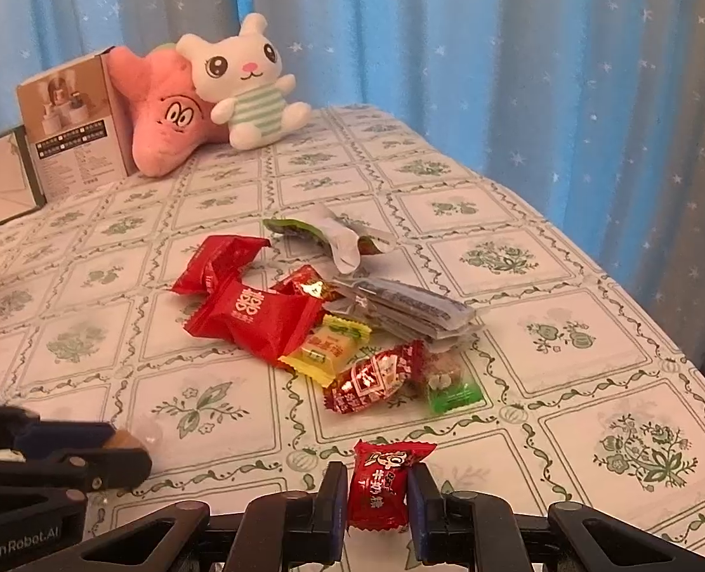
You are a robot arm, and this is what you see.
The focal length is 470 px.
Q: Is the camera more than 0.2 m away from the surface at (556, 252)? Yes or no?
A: yes
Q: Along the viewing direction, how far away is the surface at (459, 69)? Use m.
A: 0.794 m
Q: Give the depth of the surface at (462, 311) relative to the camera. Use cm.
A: 24.0 cm
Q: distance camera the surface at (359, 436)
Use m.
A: 0.210 m
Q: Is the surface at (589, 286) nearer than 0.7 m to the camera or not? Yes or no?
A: yes
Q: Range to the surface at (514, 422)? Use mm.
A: 207 mm
